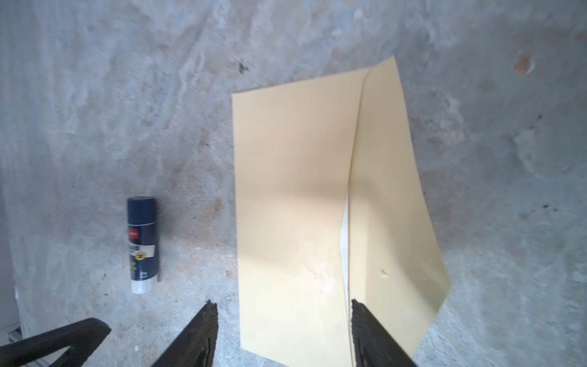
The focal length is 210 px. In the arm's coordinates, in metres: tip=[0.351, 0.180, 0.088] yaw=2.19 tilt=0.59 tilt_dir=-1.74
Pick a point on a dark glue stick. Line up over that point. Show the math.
Dark glue stick: at (143, 237)
Where the gripper would land: (320, 261)
Gap right in the image: about -0.185 m
Gap up in the image: about 0.004 m
Image right, in the arm's axes = (cos(yaw), sin(yaw)) = (cos(2.19), sin(2.19)) = (-0.580, 0.814)
Image up, in the arm's axes = (-sin(yaw), cos(yaw)) = (-0.814, -0.580)
Move = gap right * image right + gap up * image up = -0.185 * (-0.580, 0.814) + 0.004 * (-0.814, -0.580) = (0.104, -0.153) m
New position = tip + move = (0.351, 0.180) + (0.104, -0.153) = (0.455, 0.027) m
Distance to move = sqrt(0.104^2 + (-0.153)^2) = 0.185 m
Lined up already (within 0.02 m)? 0.185 >= 0.02, so no
